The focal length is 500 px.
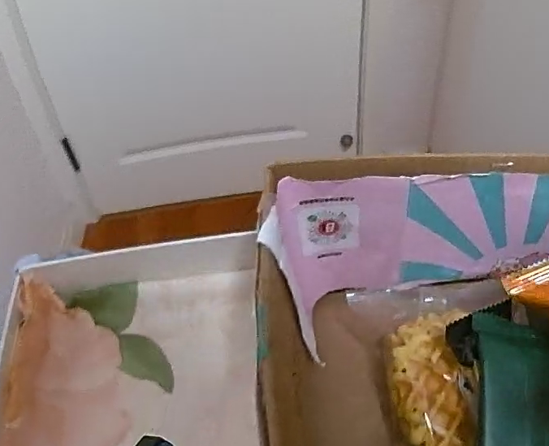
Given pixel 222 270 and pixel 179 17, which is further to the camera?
pixel 179 17

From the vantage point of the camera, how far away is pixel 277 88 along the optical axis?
1.158m

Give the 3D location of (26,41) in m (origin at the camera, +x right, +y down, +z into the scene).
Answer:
(-0.581, -0.420, 0.985)

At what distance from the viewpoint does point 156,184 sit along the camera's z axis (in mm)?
1364

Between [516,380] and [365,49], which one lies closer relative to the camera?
[516,380]

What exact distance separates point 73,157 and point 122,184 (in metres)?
0.166

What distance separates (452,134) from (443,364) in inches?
38.38

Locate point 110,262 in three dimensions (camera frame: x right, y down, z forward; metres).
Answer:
(-0.101, 0.021, 0.295)

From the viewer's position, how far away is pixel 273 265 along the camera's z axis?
192 mm

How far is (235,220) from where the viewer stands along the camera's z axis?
136.7cm

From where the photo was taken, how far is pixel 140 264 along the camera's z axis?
296mm

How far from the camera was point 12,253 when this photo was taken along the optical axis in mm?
1034

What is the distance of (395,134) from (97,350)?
44.45 inches

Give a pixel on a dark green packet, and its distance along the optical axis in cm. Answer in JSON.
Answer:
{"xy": [518, 422], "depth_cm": 18.4}

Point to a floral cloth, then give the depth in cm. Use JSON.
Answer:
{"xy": [84, 389], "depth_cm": 27.2}

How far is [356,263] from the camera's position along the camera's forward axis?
0.855 feet

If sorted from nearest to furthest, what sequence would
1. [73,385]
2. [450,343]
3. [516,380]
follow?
1. [516,380]
2. [450,343]
3. [73,385]

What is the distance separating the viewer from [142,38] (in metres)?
1.029

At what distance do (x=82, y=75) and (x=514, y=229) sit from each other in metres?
1.081
